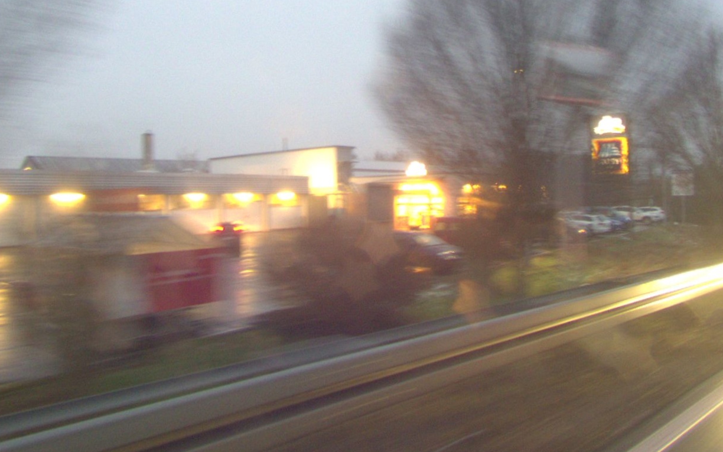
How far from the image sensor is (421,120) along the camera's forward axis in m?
11.0

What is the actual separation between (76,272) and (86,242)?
0.48 metres

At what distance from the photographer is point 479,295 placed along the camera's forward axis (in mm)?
19180

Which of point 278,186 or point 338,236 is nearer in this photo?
point 338,236

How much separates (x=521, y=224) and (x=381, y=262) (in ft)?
10.2

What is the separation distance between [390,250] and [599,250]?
72.9ft

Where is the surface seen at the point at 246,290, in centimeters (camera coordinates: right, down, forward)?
(-349, 187, 1757)

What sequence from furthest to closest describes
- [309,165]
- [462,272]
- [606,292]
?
[309,165], [462,272], [606,292]

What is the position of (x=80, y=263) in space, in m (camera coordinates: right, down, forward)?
(-4.47, 0.59, 9.01)

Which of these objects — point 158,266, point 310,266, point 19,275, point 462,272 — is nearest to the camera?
point 19,275

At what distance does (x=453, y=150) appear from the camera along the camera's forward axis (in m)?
10.8

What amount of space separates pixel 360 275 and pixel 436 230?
51.6ft

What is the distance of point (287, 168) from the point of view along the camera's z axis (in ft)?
203

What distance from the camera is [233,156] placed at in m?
67.8

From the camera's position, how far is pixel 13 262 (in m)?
7.33

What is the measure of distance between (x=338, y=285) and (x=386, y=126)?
11.3 ft

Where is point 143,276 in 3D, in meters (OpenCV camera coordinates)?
(-4.12, 0.92, 10.83)

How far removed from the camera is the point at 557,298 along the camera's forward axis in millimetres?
19828

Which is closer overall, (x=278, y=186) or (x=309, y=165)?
(x=278, y=186)

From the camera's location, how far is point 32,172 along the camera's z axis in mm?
35177

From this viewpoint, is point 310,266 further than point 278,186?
No

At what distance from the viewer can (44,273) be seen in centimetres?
868

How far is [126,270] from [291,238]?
5137 millimetres
